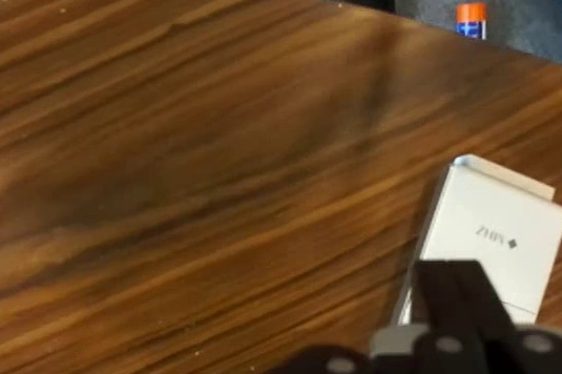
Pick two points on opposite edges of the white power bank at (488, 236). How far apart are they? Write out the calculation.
Physical size: about 4.5 cm
Edges: (429, 213), (554, 262)
Apparent size = sqrt((554 - 429)^2 + (262 - 213)^2) = 134 px
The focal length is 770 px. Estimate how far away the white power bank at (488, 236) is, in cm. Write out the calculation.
Distance = focal length * physical size / apparent size = 770 * 4.5 / 134 = 25.9 cm
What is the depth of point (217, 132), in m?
0.249
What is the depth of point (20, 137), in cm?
23.7
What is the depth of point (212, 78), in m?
0.250
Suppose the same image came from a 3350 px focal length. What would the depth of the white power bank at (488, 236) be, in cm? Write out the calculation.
Distance = focal length * physical size / apparent size = 3350 * 4.5 / 134 = 112.5 cm
